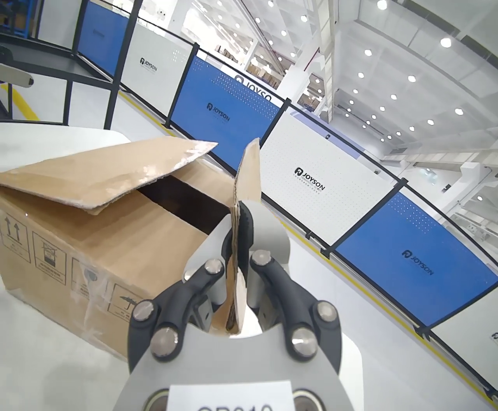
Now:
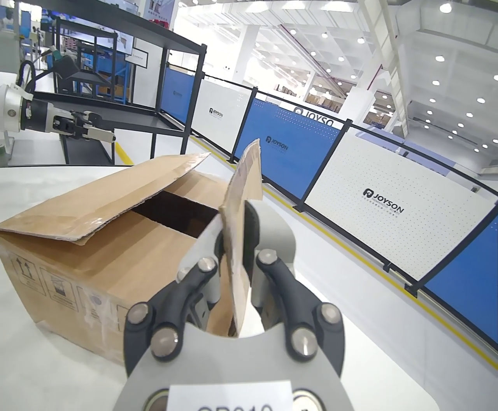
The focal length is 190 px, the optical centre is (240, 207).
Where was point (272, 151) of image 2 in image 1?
[213, 120]
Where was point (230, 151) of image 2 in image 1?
[166, 114]
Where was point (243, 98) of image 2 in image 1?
[181, 53]
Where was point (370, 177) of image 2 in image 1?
[301, 157]
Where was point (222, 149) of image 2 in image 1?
[156, 110]
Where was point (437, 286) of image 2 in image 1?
[345, 250]
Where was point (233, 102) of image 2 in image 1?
[169, 55]
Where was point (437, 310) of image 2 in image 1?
[342, 265]
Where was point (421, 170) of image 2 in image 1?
[341, 153]
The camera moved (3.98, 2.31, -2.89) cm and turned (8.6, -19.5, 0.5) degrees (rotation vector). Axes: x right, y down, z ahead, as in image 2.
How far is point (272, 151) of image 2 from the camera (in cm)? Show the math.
In image 1: (213, 120)
Lens distortion: small
Without the rotation = (213, 120) rotated by (-8.6, 19.5, -0.5) degrees = (278, 152)
Disparity in x = 278 - 272 = 6 px, too small to triangulate
Estimated depth ≈ 275.6 cm
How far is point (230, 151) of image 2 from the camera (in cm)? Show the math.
In image 1: (166, 114)
Lens distortion: small
Without the rotation = (166, 114) rotated by (-8.6, 19.5, -0.5) degrees = (236, 152)
Disparity in x = 236 - 230 = 6 px, too small to triangulate
Estimated depth ≈ 319.3 cm
